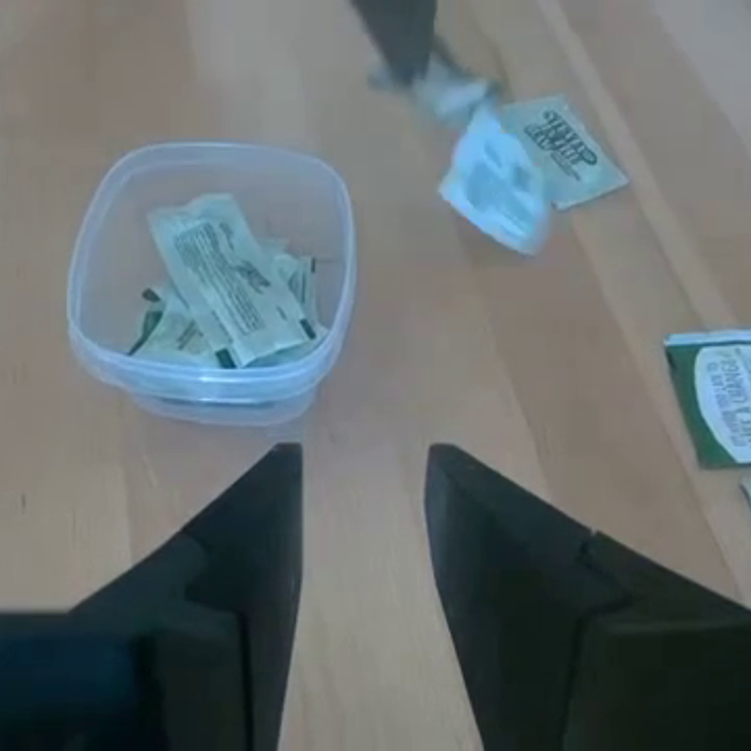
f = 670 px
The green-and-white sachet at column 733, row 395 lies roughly 19 centimetres from the fingertips.
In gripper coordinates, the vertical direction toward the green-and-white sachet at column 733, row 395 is down.
